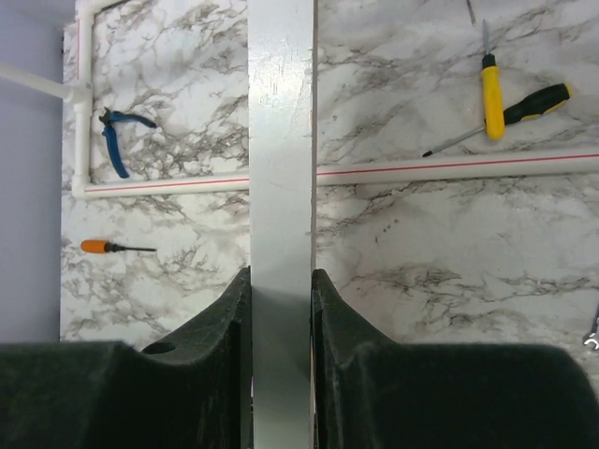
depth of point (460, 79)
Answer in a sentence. Along the camera's viewing axis, point (460, 79) is 17.1 inches out.
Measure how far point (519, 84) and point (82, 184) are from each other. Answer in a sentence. Point (82, 184) lies at a distance from point (519, 84) of about 29.8 inches.
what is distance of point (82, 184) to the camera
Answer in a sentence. Looking through the camera, point (82, 184) is about 28.6 inches away.
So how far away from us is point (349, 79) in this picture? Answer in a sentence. The range from the camera to point (349, 79) is 19.6 inches.
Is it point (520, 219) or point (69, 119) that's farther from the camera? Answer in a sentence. Of point (520, 219) and point (69, 119), the camera is farther from point (69, 119).
